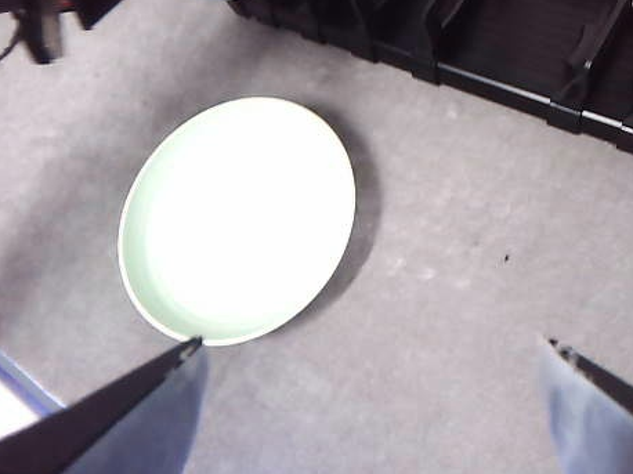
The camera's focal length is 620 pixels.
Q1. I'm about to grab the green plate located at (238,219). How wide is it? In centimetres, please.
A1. I'd put it at 19.8 cm.

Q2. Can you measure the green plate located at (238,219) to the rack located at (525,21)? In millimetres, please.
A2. ~269 mm

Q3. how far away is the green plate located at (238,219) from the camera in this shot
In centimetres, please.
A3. Close to 50.0 cm.

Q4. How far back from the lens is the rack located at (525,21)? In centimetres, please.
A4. It's 46.9 cm away.

